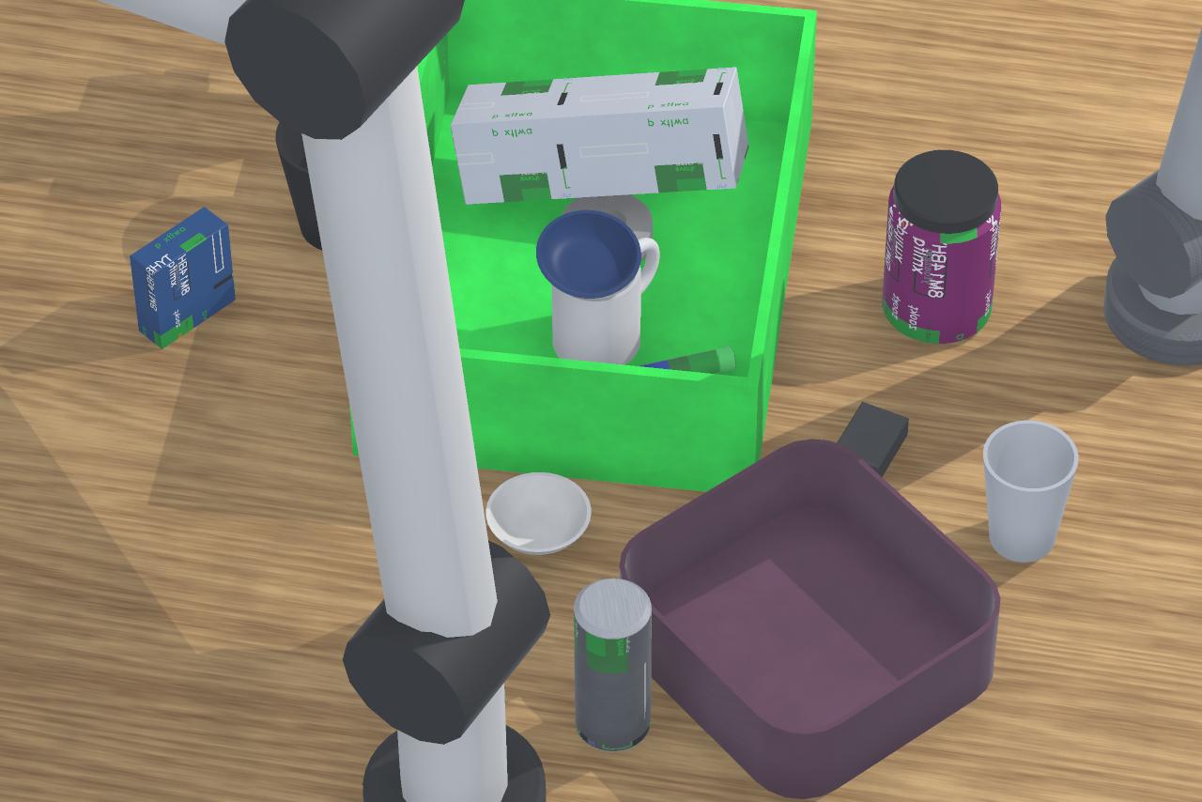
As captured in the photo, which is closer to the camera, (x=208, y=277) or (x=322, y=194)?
(x=322, y=194)

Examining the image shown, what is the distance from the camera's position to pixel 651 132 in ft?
10.72

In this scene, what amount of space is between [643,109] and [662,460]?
0.29m

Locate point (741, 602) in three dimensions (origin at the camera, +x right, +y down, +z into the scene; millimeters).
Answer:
(101, 145, 3084)

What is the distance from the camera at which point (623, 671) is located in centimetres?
292.8

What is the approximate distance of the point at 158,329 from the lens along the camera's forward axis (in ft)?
10.63

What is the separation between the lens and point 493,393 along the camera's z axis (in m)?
3.11

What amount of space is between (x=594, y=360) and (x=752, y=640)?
284 millimetres

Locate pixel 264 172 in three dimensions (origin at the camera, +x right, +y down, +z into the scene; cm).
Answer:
(-26.6, -18.1, 338.5)

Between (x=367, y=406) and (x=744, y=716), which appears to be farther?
(x=744, y=716)

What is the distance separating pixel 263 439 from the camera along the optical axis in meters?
3.19

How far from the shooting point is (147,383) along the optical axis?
3.23 meters

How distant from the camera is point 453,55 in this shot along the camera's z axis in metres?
3.41

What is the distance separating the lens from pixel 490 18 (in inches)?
132.90

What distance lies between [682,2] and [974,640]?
633mm

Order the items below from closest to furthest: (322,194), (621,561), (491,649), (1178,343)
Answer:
(322,194) < (491,649) < (621,561) < (1178,343)

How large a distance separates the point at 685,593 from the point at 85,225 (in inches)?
23.51
